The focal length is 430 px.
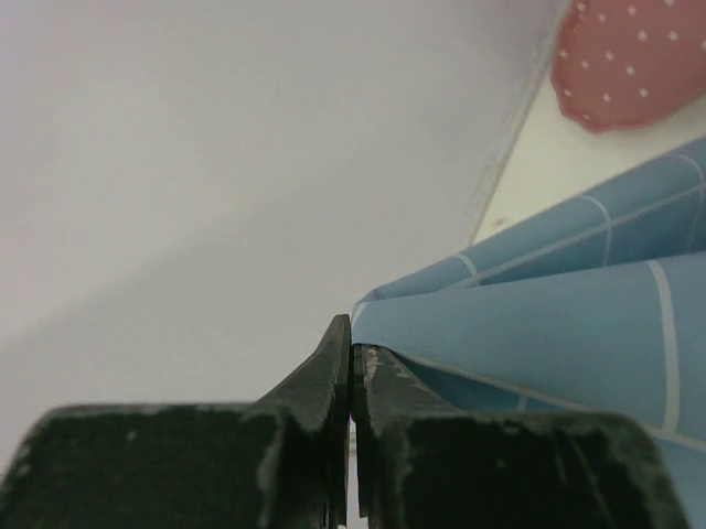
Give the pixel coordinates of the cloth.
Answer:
(552, 332)

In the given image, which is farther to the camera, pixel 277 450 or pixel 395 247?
pixel 395 247

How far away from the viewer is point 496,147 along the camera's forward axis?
1.872 ft

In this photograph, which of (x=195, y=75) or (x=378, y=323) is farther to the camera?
(x=195, y=75)

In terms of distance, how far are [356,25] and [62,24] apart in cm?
26.4

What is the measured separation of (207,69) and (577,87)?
0.39 metres

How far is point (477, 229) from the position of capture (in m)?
0.63

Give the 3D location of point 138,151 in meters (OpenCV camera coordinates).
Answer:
(-0.224, -0.114, 0.433)

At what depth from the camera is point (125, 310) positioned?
0.52 meters

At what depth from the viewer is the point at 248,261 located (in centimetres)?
54.1

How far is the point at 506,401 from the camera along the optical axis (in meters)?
0.13

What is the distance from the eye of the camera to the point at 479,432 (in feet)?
0.11

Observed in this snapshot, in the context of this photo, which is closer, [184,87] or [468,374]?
[468,374]

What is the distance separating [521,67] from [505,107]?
0.05 metres

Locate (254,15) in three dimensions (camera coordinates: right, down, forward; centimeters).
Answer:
(-9.9, -23.4, 40.2)

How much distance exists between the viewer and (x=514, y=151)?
568 millimetres

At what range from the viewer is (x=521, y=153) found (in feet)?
1.83

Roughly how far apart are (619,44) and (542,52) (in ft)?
0.35
